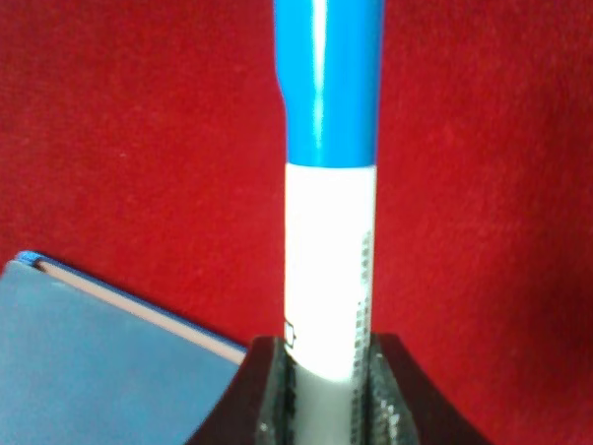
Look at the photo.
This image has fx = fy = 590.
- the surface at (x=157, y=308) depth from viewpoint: 26.5 cm.
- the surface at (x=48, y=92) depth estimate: 25.2 cm.
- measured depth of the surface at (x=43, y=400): 26.4 cm.
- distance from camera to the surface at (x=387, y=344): 10.4 cm.
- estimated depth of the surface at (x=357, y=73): 8.9 cm.
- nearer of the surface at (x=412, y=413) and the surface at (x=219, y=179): The surface at (x=412, y=413).
